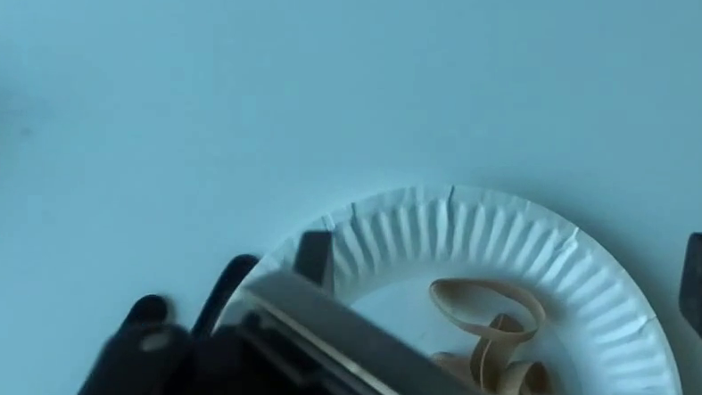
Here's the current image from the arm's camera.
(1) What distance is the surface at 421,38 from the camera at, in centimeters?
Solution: approx. 30.6 cm
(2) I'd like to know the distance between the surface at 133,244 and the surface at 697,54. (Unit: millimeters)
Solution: approx. 284 mm
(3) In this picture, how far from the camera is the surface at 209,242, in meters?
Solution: approx. 0.323 m
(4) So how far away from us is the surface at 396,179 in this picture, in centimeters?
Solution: approx. 31.3 cm
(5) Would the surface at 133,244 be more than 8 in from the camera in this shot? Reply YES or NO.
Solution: YES
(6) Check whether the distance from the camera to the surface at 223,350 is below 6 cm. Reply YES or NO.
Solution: NO
